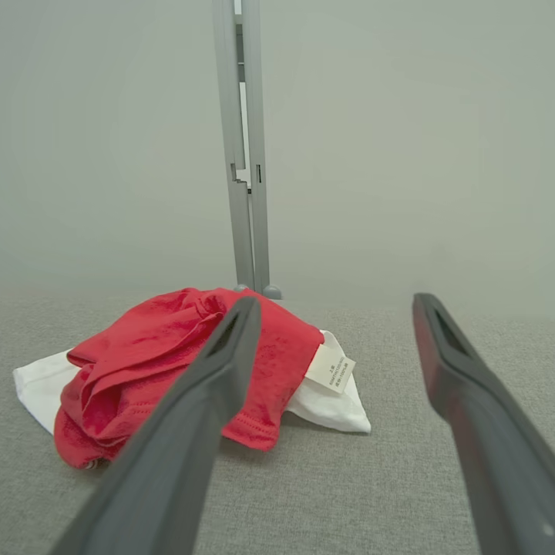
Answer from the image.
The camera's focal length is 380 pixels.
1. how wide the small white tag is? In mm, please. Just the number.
31
